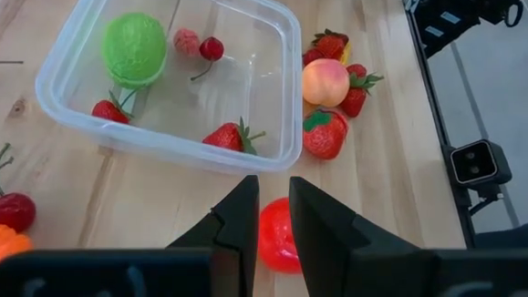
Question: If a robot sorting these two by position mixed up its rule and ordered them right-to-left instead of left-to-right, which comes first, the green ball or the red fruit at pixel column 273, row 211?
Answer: The red fruit.

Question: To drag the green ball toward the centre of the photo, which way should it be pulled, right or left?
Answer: Right.

